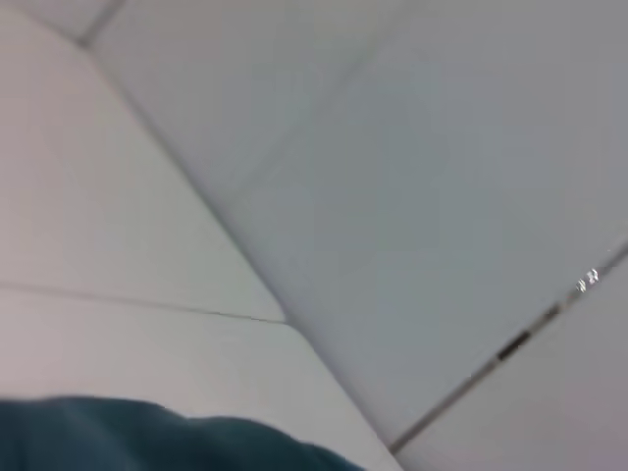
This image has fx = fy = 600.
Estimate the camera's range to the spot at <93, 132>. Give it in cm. 69.9 cm.
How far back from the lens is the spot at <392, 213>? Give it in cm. 70.1 cm.
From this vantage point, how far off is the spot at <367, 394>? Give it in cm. 68.3 cm.
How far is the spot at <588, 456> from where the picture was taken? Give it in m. 0.584 m.
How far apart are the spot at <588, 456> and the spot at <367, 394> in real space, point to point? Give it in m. 0.229 m.
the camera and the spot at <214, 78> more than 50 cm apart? Yes.
